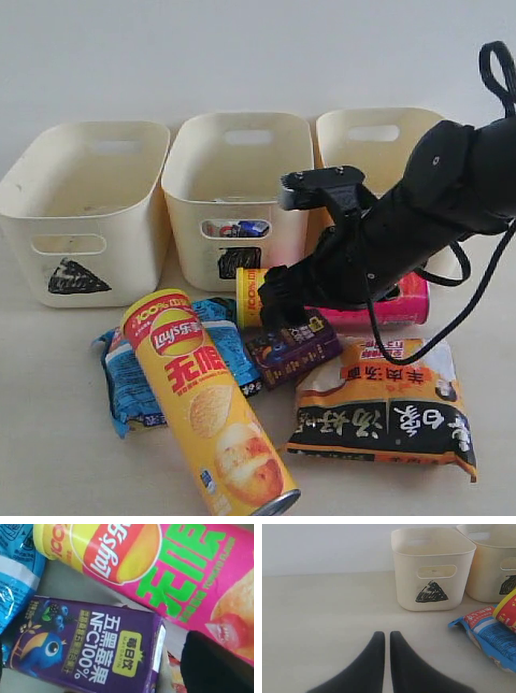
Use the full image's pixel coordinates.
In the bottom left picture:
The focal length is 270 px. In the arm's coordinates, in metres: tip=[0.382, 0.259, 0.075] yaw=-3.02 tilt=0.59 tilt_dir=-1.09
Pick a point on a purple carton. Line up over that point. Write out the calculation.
Purple carton: at (84, 657)
Spot straight below the gripper: (102, 645)
Error right in the picture ≈ -0.010 m
Error up in the picture ≈ -0.007 m
Picture right, in the arm's axes = (cos(yaw), sin(yaw)) = (cos(-3.02), sin(-3.02)) = (-0.993, -0.121)
Picture up, in the arm's axes = (-sin(yaw), cos(yaw)) = (0.121, -0.993)
Move = error right × picture right + error up × picture up = -0.010 × (-0.993, -0.121) + (-0.007) × (0.121, -0.993) = (0.009, 0.008) m
Target = tip + move = (0.382, 0.259) + (0.009, 0.008) = (0.391, 0.267) m
Length of the move = √(0.009² + 0.008²) = 0.012 m
Lined up before the move (within 0.02 m)? 0.012 < 0.02, so yes
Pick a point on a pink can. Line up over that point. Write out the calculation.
Pink can: at (165, 563)
Spot straight below the gripper: (102, 645)
Error right in the picture ≈ 0.033 m
Error up in the picture ≈ 0.042 m
Picture right, in the arm's axes = (cos(yaw), sin(yaw)) = (cos(-3.02), sin(-3.02)) = (-0.993, -0.121)
Picture up, in the arm's axes = (-sin(yaw), cos(yaw)) = (0.121, -0.993)
Move = error right × picture right + error up × picture up = 0.033 × (-0.993, -0.121) + 0.042 × (0.121, -0.993) = (-0.028, -0.046) m
Target = tip + move = (0.382, 0.259) + (-0.028, -0.046) = (0.354, 0.213) m
Length of the move = √((-0.028)² + (-0.046)²) = 0.054 m
Lined up before the move (within 0.02 m)? 0.054 ≥ 0.02, so no
